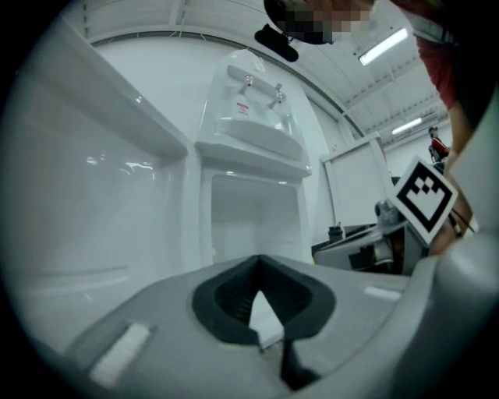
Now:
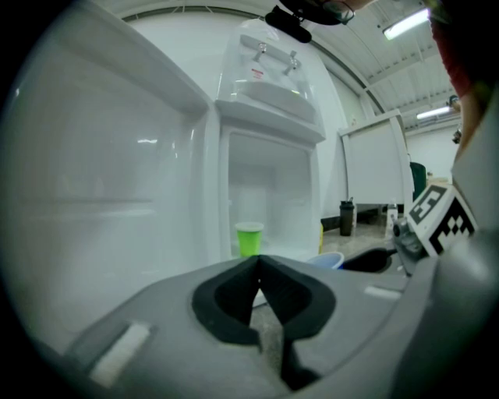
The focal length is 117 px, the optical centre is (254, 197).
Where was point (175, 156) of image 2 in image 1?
[148, 210]
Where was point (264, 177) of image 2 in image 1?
[250, 213]
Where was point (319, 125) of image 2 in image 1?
[305, 162]
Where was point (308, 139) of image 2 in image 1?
[294, 176]
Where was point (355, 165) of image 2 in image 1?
[339, 190]
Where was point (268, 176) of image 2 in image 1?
[254, 212]
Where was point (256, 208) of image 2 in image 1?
[242, 247]
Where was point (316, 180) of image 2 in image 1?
[304, 217]
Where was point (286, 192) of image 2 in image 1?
[273, 229]
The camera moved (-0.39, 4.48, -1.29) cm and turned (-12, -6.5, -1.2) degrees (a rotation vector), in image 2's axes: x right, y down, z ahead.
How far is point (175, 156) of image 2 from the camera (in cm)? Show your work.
Match in image 1: (148, 210)
Lens distortion: too large to triangulate
Estimated depth ≈ 13.9 cm
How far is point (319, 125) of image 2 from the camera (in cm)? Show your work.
Match in image 1: (305, 162)
Lens distortion: too large to triangulate
Estimated depth ≈ 27.2 cm
